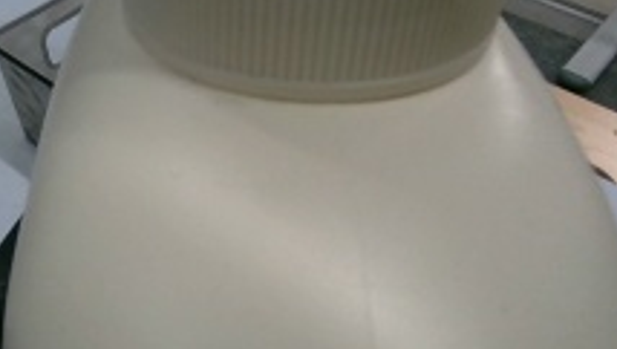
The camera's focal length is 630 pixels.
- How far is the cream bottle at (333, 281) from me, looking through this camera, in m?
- About 0.061 m.
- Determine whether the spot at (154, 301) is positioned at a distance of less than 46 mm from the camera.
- No.
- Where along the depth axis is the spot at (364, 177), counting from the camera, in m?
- About 0.069 m.
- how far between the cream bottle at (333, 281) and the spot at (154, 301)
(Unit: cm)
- About 1.8 cm.
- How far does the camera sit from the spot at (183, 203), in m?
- About 0.065 m.
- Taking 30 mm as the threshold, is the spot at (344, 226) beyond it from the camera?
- Yes.
